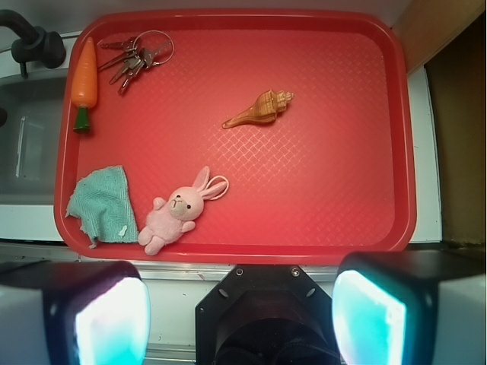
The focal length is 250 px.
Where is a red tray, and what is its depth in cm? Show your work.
Location: (319, 175)
Edges: (60, 137), (412, 137)
Apparent span = 412 − 60 = 352 px
Real span ≈ 41.8 cm
Depth = focal length × real span / apparent span = 250 × 41.8 / 352 = 29.7 cm
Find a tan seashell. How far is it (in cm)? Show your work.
Location: (259, 109)
Edges: (253, 104), (267, 123)
Apparent span = √((267 − 253)² + (123 − 104)²) = 24 px
Real span ≈ 2.8 cm
Depth = focal length × real span / apparent span = 250 × 2.8 / 24 = 29.2 cm
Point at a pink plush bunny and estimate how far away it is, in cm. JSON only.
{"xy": [178, 211], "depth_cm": 25.9}
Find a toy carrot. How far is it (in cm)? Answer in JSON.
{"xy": [83, 80], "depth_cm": 29.4}
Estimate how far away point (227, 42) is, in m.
0.314
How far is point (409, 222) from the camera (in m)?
0.272
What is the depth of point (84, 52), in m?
0.302
